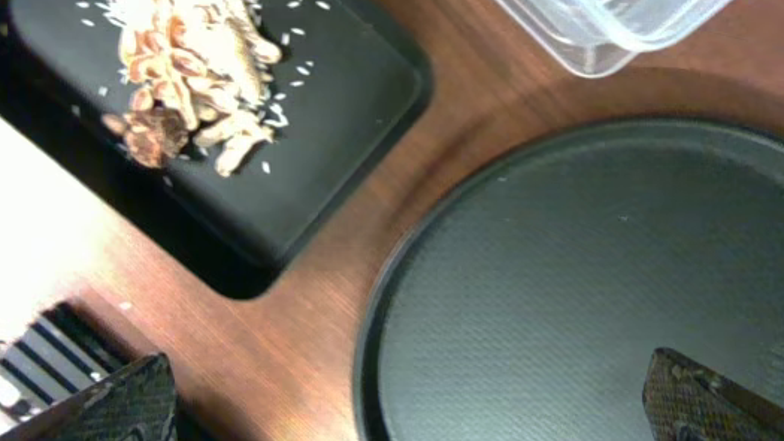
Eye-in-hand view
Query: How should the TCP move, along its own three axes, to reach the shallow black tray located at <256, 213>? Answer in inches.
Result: left: 4.1; down: 2.8; forward: 8.4
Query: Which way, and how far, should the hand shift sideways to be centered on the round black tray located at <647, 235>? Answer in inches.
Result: right: 5.8
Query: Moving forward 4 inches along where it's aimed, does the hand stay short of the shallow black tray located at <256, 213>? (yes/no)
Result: Yes
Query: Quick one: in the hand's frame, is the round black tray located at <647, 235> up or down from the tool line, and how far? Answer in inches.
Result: down: 3.1
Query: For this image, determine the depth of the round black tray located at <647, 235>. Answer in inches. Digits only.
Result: 12.1
